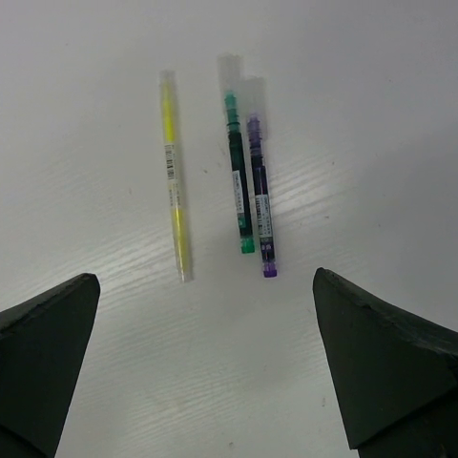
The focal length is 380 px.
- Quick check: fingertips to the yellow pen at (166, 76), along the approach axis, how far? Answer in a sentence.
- The forward offset of the yellow pen at (166, 76) from the gripper's fingertips along the tool axis is 7.2 in.
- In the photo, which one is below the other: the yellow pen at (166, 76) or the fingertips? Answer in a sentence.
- The fingertips appear below the yellow pen at (166, 76) in the photo.
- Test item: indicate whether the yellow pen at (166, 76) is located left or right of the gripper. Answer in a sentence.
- The yellow pen at (166, 76) lies to the gripper's left.
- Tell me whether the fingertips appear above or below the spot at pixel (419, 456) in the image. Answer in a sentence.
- In the image, the fingertips are above the spot at pixel (419, 456).
